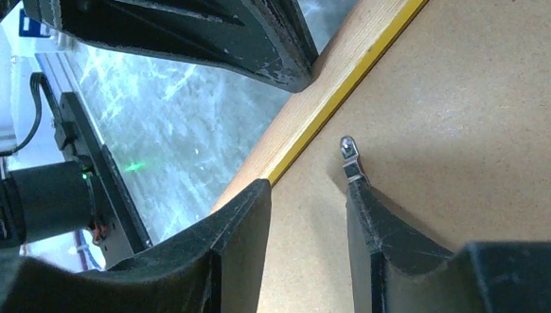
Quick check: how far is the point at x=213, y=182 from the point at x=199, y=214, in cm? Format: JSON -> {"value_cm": 3.2}
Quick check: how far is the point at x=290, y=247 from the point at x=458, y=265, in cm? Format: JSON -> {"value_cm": 15.9}
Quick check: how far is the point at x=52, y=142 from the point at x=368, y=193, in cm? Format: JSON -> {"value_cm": 43.3}
